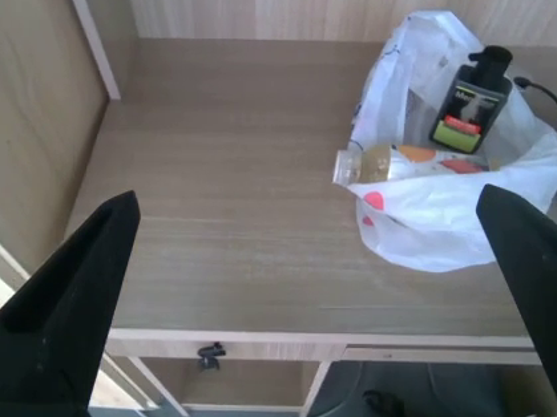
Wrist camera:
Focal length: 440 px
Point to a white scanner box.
no white scanner box visible

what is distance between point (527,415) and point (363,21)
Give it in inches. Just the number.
31.7

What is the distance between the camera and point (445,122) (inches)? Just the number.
19.4

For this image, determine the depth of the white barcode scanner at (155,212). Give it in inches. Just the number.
not in the image

